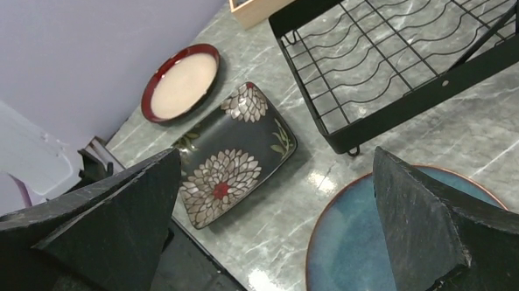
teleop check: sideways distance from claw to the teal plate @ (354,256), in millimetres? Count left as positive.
-79
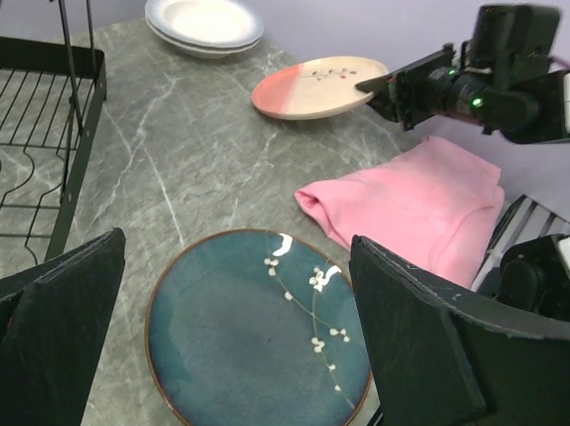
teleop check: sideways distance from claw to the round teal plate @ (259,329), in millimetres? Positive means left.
-12
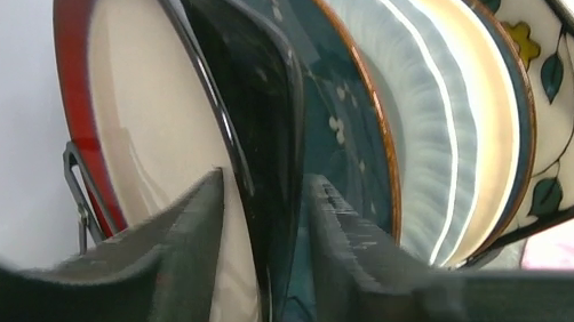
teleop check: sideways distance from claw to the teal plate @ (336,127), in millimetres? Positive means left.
-30
